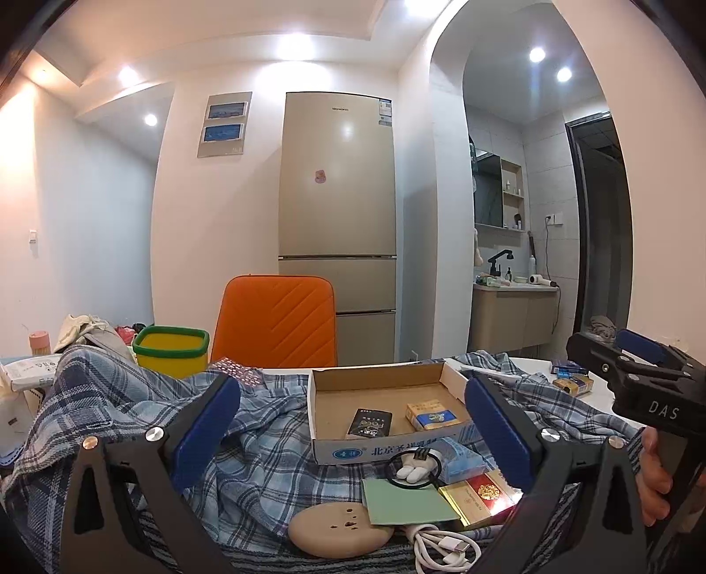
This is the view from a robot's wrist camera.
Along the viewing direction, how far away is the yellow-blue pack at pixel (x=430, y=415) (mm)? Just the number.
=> 329
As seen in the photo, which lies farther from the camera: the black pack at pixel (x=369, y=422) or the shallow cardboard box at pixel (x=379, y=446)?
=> black pack
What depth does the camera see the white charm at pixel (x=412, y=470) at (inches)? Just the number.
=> 9.1
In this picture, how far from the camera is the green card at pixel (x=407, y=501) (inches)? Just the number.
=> 7.1
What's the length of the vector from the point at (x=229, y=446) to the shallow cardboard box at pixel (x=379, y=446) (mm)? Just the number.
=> 173
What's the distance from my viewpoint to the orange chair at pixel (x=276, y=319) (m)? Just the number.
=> 0.729
